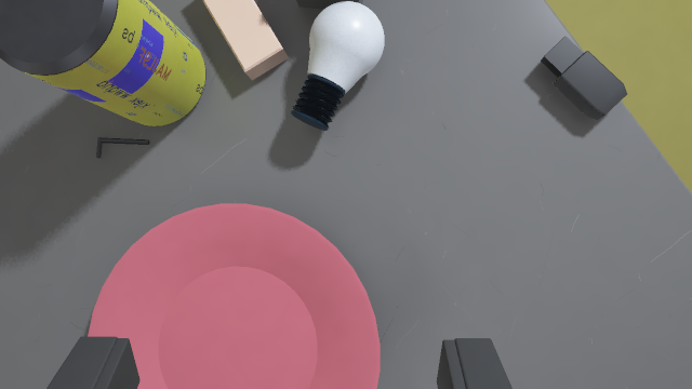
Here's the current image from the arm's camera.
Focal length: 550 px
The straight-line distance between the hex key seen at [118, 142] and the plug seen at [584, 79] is 0.296 metres.
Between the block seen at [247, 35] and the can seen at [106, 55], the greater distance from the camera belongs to the block.
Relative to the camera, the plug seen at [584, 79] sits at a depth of 0.323 metres.
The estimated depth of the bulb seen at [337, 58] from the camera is 0.316 metres.
